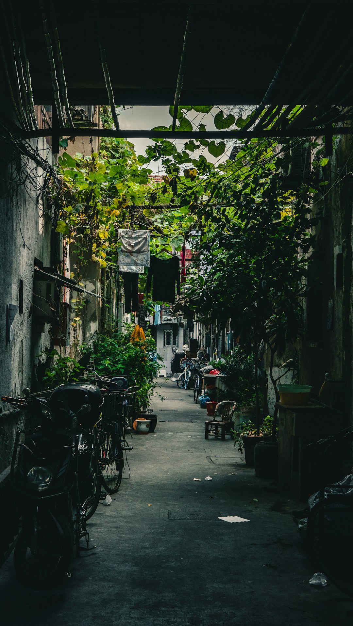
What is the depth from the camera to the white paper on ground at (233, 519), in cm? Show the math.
Opposite edges: (220, 520), (248, 519)
True size across the view ~ 35.0 cm
Size in pixels = sqrt((248 - 220)**2 + (520 - 519)**2) = 28 px
Focal length ~ 520 px
Distance from the camera = focal length * true size / size in pixels = 520 * 35.0 / 28 = 650.0 cm
